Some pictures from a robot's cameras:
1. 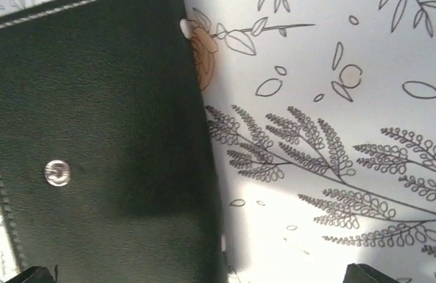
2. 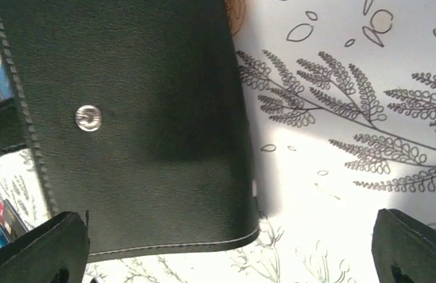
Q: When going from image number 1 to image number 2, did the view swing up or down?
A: down
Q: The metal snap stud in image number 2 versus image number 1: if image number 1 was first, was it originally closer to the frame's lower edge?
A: yes
